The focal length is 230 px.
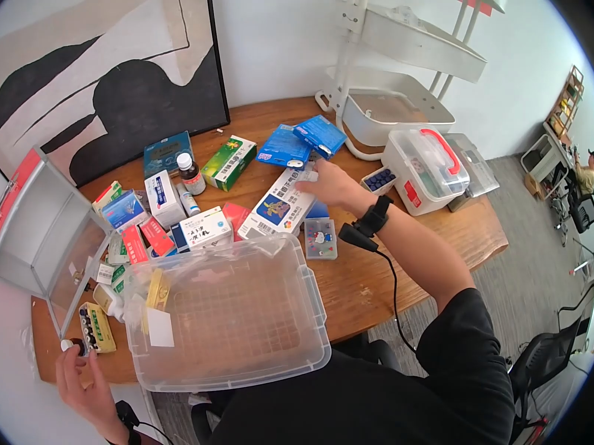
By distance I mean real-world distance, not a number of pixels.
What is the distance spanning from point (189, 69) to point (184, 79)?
0.031 metres

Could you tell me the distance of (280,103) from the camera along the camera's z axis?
69.2 centimetres

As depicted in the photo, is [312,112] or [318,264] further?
[312,112]

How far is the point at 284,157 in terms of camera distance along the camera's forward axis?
0.450 m

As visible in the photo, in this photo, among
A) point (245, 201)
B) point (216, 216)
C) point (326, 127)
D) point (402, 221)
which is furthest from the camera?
point (326, 127)

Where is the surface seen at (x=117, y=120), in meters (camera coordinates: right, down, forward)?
(-0.473, -0.274, 0.420)

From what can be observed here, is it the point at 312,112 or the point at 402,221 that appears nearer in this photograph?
the point at 402,221

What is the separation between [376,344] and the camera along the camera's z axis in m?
0.573

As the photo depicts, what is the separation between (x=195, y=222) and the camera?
1.414 ft

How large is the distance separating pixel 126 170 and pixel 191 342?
1.738 feet

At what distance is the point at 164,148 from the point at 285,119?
0.376 m

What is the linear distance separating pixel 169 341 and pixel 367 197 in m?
0.417

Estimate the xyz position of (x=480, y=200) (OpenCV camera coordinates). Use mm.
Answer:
(682, -77, 638)

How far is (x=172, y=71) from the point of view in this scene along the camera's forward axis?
16.01 inches

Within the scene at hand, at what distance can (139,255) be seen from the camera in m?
0.378

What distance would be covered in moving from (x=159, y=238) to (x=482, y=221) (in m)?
0.918

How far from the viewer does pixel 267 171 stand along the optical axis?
1.851 ft

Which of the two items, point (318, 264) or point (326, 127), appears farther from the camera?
point (326, 127)

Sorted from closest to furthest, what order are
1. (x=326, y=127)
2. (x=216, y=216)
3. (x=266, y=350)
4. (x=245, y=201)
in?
(x=266, y=350) → (x=216, y=216) → (x=245, y=201) → (x=326, y=127)

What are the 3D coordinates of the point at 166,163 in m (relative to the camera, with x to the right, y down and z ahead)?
(-0.338, -0.156, 0.511)

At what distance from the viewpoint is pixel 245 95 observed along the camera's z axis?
643 mm

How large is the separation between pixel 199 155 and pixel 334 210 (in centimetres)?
39.1

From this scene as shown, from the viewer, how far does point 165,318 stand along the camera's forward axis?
1.072 ft
